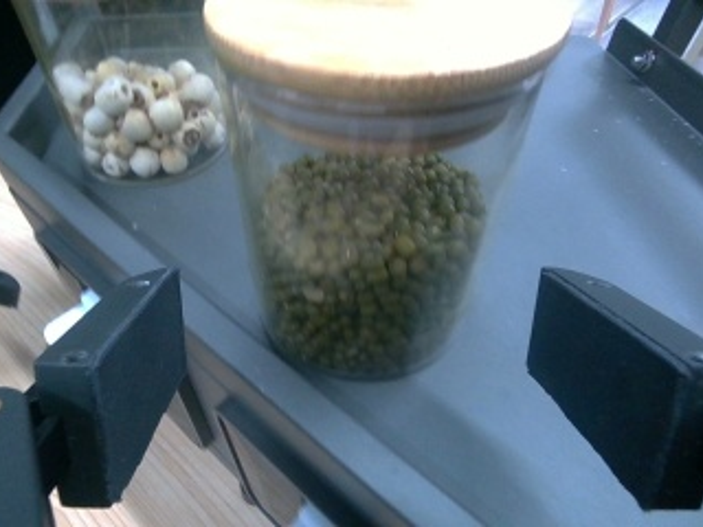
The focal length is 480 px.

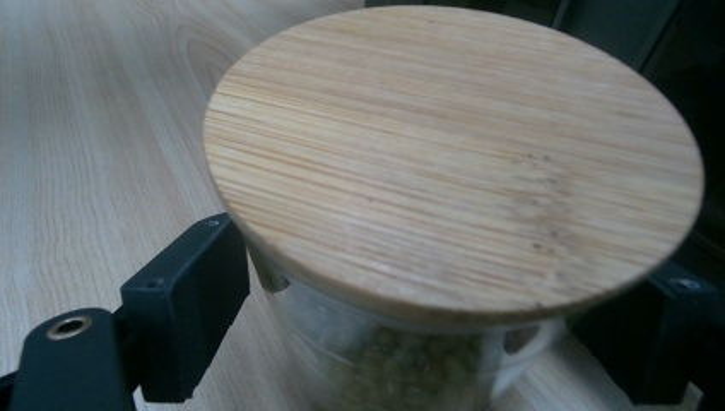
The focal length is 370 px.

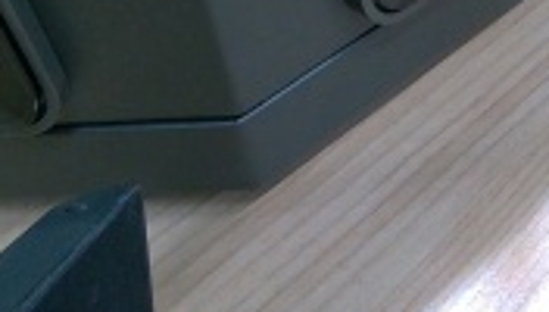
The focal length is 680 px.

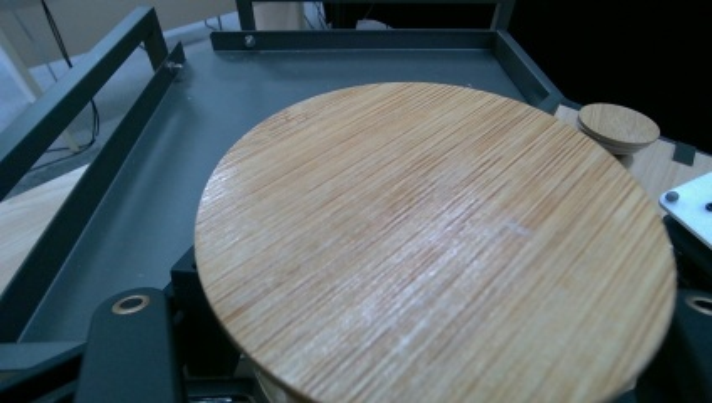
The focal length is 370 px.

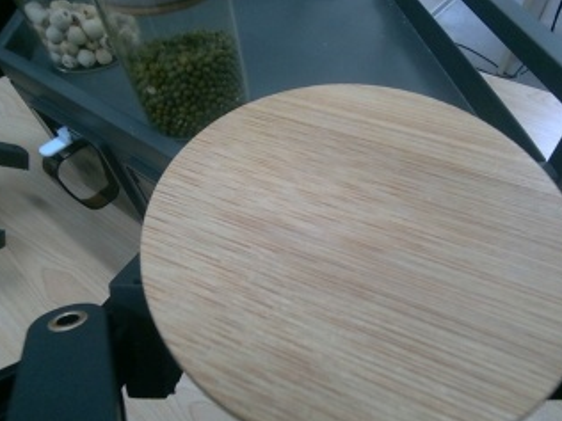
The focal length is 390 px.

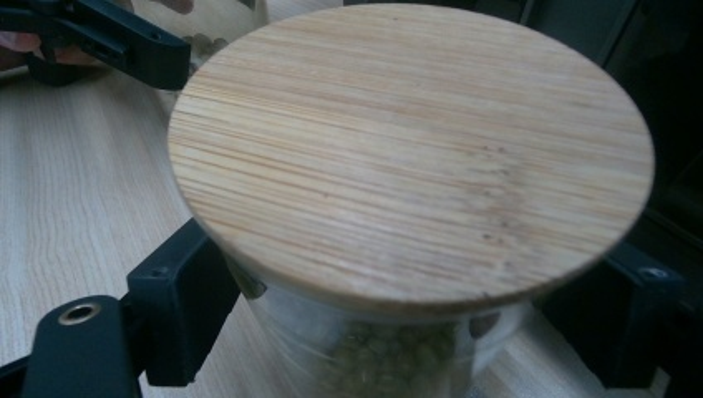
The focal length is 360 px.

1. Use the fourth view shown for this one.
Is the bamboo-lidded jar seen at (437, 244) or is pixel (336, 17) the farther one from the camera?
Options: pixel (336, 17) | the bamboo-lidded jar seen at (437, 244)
pixel (336, 17)
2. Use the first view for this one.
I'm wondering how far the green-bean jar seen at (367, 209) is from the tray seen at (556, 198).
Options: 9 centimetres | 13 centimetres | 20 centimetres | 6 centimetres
13 centimetres
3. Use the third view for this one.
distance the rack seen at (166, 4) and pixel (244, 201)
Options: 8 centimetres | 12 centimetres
8 centimetres
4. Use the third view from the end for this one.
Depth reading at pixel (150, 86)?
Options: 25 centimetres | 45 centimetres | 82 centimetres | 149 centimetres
25 centimetres
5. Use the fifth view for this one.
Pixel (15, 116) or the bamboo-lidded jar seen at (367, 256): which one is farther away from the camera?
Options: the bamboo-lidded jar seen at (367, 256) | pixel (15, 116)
pixel (15, 116)
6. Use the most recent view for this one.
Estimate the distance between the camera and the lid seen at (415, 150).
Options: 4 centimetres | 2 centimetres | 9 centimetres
4 centimetres
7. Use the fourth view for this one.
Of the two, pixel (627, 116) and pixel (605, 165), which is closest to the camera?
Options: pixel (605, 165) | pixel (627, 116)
pixel (605, 165)
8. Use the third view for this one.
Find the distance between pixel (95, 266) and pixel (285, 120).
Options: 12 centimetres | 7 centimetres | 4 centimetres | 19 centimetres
12 centimetres
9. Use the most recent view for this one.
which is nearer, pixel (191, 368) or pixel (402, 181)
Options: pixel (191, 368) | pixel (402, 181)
pixel (402, 181)
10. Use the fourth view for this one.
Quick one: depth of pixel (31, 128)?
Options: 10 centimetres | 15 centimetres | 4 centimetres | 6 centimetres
15 centimetres
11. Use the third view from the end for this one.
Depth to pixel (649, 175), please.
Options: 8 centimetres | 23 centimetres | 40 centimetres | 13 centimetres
40 centimetres
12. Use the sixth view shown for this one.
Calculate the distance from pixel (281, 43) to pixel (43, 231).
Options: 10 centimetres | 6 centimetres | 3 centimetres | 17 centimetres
17 centimetres
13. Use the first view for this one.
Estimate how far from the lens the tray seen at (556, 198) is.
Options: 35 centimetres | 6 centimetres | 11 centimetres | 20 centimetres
20 centimetres
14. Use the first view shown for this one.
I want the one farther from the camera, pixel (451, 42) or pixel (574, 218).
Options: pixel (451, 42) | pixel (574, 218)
pixel (574, 218)
